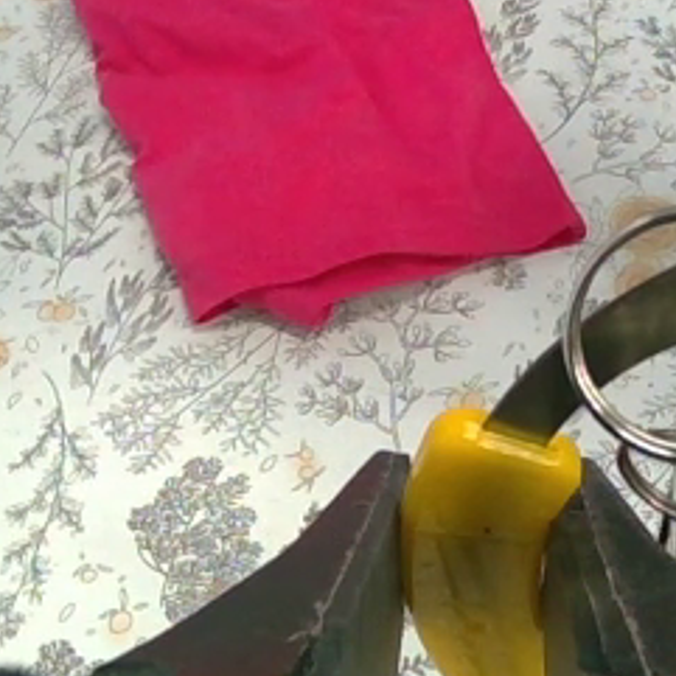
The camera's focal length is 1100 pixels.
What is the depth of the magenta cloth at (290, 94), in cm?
59.6
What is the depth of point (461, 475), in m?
0.113
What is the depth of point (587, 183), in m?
0.570
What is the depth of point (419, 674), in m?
0.419
